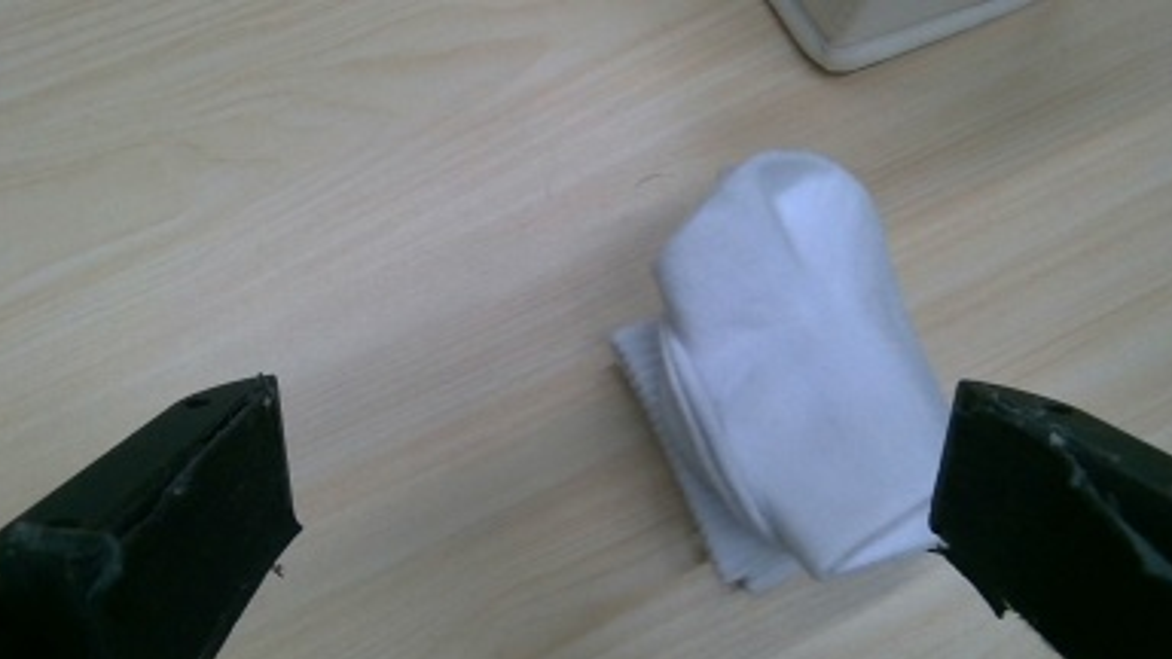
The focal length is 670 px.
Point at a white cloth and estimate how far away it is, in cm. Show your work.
Location: (776, 367)
Opposite edges: (714, 194), (849, 567)
Apparent size = sqrt((849 - 714)**2 + (567 - 194)**2) = 397 px
True size ~ 8.8 cm
Distance from the camera = focal length * true size / apparent size = 670 * 8.8 / 397 = 14.9 cm
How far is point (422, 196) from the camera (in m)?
0.207
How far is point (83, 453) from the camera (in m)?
0.187
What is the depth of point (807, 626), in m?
0.183
